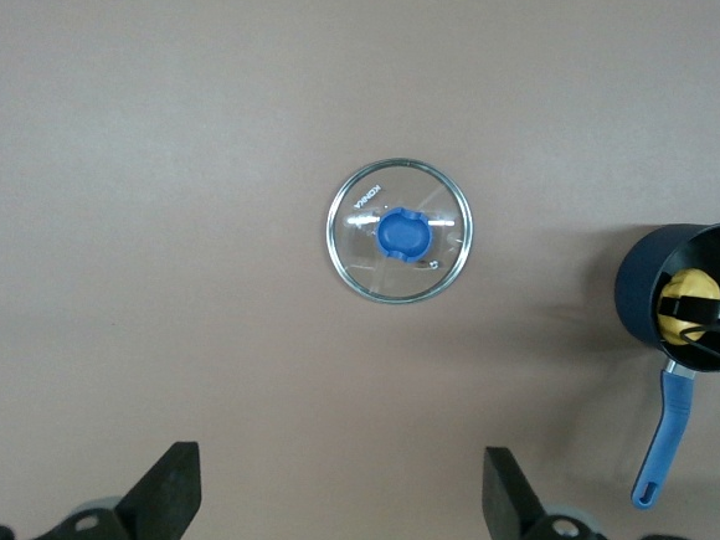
The blue knob at (402,230), left of the hand or right of it?
Pretty sure it's right.
How far forward until the jaws are level with the blue knob at (402,230)?
That'd be 37.0 cm.
How big a vertical shift, in the gripper's own frame, aims the gripper at the blue knob at (402,230)?
Around 9.7 cm up, I think.
